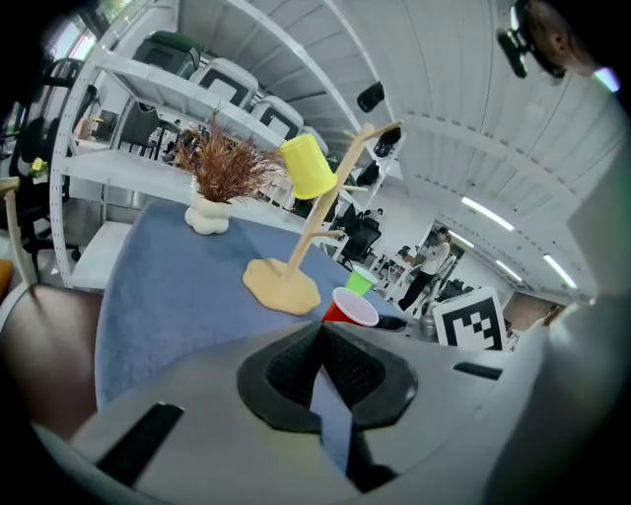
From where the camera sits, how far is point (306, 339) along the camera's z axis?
0.278 ft

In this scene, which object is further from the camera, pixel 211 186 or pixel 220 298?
pixel 211 186

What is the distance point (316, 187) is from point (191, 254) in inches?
9.32

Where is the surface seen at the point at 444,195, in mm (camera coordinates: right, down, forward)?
(3263, -1408, 3085)

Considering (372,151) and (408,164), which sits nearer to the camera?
(372,151)

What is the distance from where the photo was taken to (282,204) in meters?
3.69

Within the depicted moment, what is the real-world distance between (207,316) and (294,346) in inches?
5.47

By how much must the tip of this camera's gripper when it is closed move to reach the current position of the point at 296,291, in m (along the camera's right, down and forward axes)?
(-0.051, 0.026, 0.163)

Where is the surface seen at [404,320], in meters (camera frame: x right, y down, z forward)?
(0.125, 0.103, 0.189)

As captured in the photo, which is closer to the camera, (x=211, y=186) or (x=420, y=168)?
(x=211, y=186)

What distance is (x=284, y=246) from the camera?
48.3 centimetres

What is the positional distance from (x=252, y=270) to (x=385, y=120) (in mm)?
1573

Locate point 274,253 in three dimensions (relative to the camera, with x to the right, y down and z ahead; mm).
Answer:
(-120, 12, 392)

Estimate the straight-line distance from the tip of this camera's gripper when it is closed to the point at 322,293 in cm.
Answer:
22.8

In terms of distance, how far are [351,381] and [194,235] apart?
1.176ft

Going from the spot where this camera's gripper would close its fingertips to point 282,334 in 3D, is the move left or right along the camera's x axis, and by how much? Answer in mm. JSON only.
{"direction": "left", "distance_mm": 31}

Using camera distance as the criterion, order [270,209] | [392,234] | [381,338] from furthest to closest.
[392,234] → [270,209] → [381,338]

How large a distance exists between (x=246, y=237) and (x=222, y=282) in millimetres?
217

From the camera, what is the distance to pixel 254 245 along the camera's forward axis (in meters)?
0.38

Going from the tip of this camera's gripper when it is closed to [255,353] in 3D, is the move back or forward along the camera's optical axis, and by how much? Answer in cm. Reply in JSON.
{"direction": "back", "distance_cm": 4.9}

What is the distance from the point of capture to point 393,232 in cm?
411.8

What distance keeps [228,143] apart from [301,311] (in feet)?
1.13

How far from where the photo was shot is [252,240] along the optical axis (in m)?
0.40

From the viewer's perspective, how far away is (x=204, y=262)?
215mm

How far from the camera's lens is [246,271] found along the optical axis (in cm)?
25.1

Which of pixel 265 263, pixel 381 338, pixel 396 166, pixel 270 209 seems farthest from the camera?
pixel 396 166

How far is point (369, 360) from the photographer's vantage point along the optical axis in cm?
6.1
